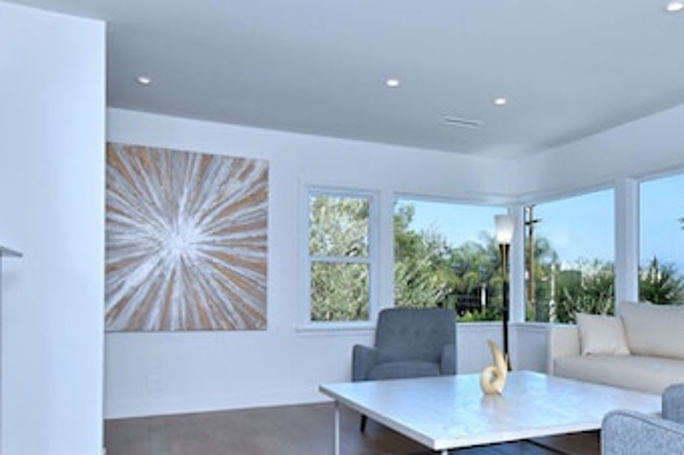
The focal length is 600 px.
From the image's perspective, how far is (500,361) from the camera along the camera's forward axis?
3008 mm

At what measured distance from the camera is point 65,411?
132 inches

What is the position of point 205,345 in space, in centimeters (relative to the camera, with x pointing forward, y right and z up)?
(522, -111, -101)

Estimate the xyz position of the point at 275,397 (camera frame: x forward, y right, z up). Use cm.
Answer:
(534, -56, -151)

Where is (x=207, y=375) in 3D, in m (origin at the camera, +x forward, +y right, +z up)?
(5.19, -1.10, -1.26)

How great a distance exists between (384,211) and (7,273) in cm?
335

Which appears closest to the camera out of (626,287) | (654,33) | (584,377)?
(654,33)

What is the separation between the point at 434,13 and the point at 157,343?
3.41 m

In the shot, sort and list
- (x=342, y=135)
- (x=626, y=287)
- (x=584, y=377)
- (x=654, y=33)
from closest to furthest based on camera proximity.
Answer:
(x=654, y=33) < (x=584, y=377) < (x=626, y=287) < (x=342, y=135)

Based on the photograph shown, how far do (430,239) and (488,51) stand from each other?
9.15ft

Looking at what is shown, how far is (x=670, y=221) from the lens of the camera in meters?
4.60

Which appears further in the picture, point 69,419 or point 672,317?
point 672,317

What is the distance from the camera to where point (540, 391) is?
3.05 m

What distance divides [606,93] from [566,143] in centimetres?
148

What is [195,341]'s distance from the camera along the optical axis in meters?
5.20

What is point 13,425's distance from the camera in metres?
3.29

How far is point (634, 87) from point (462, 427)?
3012 millimetres

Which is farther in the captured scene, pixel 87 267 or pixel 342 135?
pixel 342 135

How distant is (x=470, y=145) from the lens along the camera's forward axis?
5969mm

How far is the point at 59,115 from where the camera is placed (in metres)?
3.52

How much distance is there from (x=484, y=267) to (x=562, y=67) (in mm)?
2977

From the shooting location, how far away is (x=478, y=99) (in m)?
4.56

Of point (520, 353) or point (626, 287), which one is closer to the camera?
point (626, 287)
